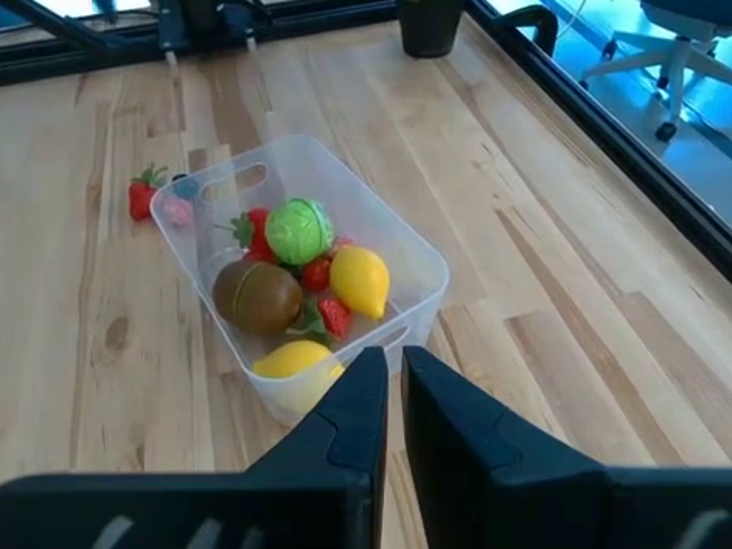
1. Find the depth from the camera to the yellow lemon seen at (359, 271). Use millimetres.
329
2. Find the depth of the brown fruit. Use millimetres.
353
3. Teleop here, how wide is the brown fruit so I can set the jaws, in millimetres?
66
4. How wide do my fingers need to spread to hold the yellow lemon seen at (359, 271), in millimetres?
42
